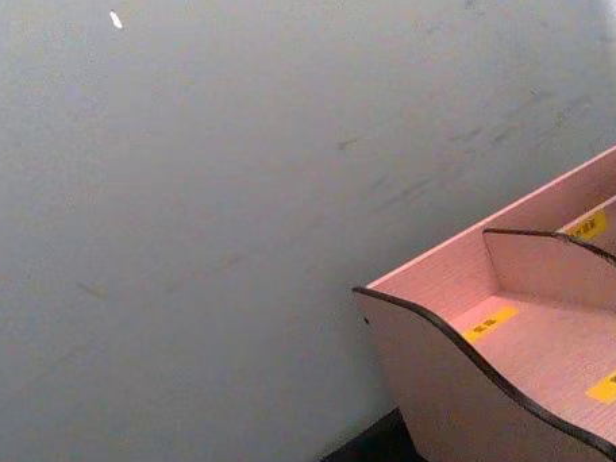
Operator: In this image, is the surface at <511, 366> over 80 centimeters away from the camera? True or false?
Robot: false
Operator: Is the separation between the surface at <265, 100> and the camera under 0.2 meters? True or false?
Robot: false
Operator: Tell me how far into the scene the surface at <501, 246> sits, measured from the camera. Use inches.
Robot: 18.2 inches
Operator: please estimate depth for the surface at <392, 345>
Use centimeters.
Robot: 41.6 centimeters
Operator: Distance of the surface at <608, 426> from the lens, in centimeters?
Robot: 32.7 centimeters
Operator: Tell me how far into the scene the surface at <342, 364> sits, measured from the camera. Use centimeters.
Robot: 51.6 centimeters
